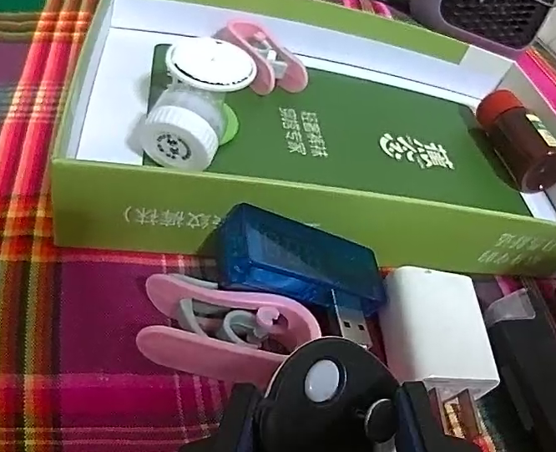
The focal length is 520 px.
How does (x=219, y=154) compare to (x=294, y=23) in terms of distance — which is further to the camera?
(x=294, y=23)

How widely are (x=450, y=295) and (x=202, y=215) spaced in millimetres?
81

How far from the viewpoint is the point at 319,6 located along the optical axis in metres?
0.25

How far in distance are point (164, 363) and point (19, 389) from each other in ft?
0.13

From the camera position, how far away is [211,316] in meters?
0.14

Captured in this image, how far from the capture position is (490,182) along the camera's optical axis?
0.24 metres

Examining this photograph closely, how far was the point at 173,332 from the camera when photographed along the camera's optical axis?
12.4cm

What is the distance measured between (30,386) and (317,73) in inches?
8.05

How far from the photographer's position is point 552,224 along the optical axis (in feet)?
0.57

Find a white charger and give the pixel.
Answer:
[438, 332]

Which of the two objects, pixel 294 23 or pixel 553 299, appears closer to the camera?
pixel 553 299

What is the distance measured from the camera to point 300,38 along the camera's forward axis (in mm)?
261

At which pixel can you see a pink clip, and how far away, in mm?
(225,332), 133 mm

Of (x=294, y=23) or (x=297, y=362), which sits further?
(x=294, y=23)

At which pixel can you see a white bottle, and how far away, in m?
(179, 124), 0.160 m

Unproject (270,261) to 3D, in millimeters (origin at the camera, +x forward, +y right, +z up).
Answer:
(136, -2, -9)

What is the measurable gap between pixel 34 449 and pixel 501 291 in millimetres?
177

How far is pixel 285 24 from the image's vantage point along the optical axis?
25.4cm

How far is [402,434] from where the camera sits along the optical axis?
98mm

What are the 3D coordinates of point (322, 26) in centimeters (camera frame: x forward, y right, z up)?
(25.8, 2.2, 10.6)
